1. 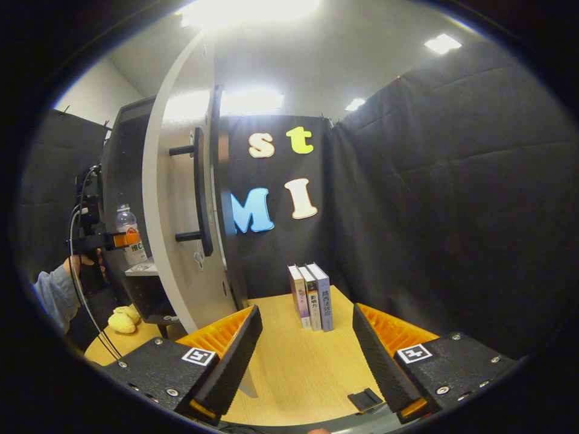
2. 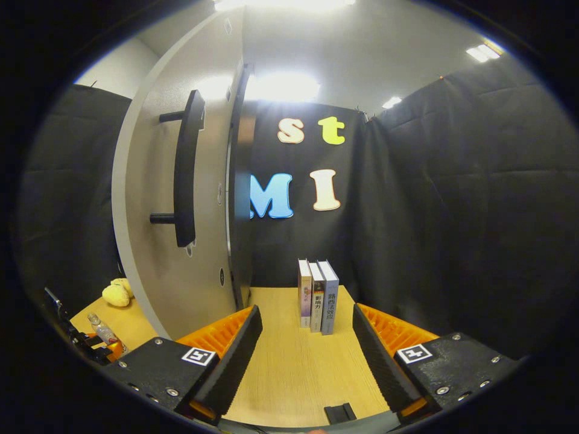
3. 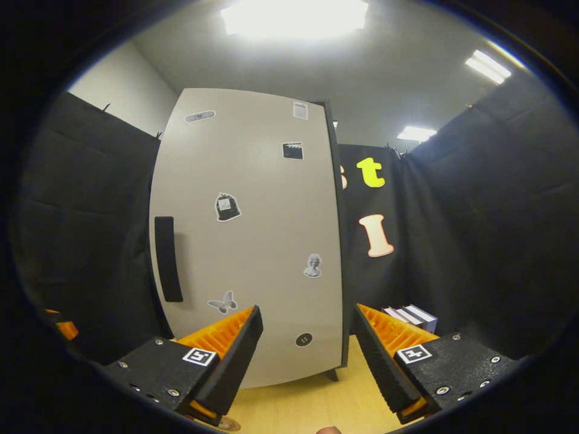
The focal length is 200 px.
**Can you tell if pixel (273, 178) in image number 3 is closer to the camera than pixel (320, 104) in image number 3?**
Yes

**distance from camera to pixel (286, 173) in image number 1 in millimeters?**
483

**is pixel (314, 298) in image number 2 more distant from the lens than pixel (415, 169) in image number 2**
No

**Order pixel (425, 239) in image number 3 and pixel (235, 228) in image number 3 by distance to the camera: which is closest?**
pixel (235, 228) in image number 3

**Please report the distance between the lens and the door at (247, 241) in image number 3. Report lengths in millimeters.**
289

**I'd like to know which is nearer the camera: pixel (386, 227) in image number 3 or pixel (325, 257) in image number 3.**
pixel (325, 257) in image number 3

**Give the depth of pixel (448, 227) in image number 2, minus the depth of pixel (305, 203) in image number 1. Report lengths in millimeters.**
-256

